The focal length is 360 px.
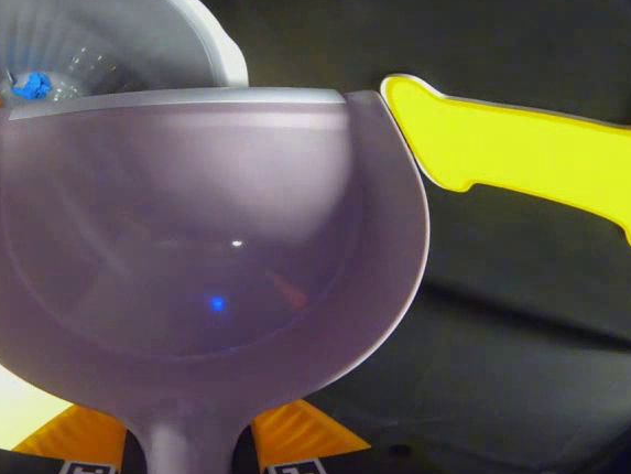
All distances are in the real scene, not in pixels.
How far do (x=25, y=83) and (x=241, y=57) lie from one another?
23.5cm

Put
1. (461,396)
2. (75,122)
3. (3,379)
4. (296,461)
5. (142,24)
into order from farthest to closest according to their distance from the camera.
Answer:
(461,396) > (3,379) > (142,24) > (75,122) > (296,461)

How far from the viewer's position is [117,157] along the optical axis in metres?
0.144

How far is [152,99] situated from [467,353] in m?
0.601

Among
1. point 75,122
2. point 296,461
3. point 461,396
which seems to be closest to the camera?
point 296,461

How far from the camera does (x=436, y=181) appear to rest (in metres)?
0.370

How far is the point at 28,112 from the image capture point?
12.2 cm

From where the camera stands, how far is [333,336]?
143mm

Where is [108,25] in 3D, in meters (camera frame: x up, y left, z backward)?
(0.204, 0.153, -0.206)

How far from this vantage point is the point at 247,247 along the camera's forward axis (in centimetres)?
17.0

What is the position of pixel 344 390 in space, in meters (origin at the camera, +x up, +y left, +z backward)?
(-0.317, -0.075, -0.605)

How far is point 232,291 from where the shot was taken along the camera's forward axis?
16.1 cm

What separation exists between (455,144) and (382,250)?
204mm

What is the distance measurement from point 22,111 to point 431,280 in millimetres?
592

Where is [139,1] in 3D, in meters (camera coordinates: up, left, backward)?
(0.204, 0.112, -0.185)

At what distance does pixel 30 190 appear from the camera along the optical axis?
0.127 m

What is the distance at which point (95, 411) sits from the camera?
0.299ft

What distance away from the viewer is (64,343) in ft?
0.371

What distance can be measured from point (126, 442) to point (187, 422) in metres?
0.021

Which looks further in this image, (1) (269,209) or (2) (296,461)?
(1) (269,209)

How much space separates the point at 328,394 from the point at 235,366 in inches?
21.70

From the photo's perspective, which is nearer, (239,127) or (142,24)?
(239,127)

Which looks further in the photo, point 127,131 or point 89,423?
point 127,131
